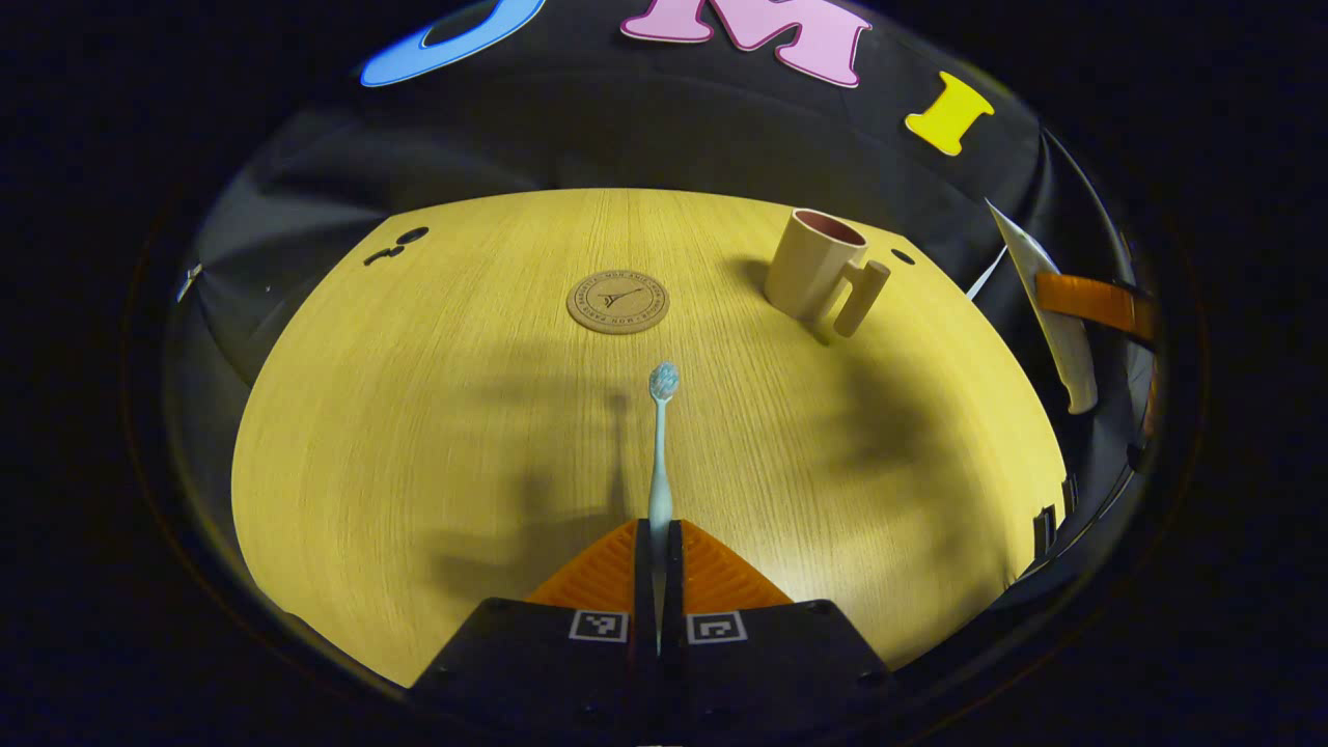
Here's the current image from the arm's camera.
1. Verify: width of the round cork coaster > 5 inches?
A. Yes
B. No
B. No
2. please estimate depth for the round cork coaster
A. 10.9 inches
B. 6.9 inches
A. 10.9 inches
